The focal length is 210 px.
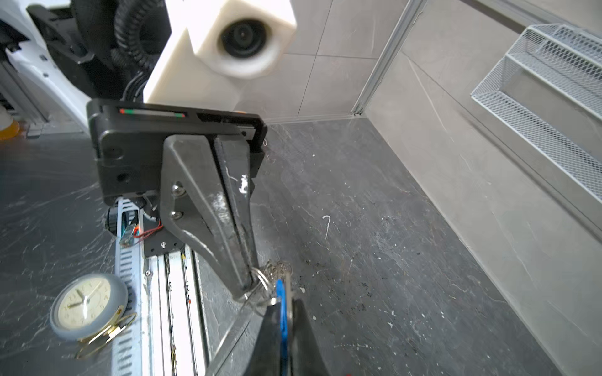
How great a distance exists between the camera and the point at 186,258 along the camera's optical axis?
42.7cm

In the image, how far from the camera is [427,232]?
60.9cm

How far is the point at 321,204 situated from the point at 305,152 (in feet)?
0.595

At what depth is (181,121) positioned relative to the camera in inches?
4.62

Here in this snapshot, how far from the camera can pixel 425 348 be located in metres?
0.437

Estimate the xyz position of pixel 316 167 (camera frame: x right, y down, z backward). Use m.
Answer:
(0.087, -0.060, -0.649)

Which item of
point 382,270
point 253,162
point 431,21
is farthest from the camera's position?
point 431,21

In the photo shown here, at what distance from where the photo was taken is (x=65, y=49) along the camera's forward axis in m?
0.168

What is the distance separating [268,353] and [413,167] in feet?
2.711

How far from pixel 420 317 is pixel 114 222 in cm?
68.1

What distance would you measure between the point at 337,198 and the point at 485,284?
1.438 feet

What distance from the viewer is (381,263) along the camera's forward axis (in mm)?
519

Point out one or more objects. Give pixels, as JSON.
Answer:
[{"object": "chain bunched", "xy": [276, 266]}]

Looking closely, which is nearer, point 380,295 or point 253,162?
point 253,162

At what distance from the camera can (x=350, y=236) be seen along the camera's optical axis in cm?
54.2

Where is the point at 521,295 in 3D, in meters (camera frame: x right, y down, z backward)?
(0.597, 0.257, -0.538)

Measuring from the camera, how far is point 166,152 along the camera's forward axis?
4.26 inches

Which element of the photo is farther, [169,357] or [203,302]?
[203,302]
